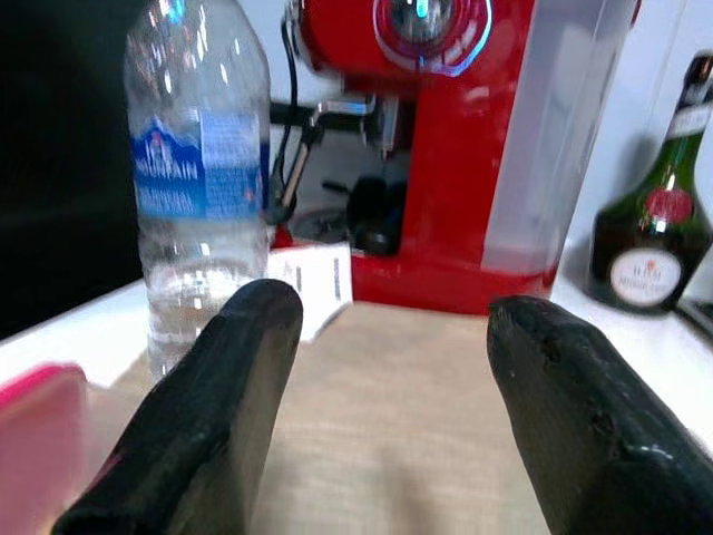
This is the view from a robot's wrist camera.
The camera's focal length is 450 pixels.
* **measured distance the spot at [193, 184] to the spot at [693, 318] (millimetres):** 473
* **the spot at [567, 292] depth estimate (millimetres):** 483
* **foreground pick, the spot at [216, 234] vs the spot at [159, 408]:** spot at [159, 408]
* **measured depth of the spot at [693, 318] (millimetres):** 434
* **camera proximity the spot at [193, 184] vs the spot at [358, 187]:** spot at [193, 184]
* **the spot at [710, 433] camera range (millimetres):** 269
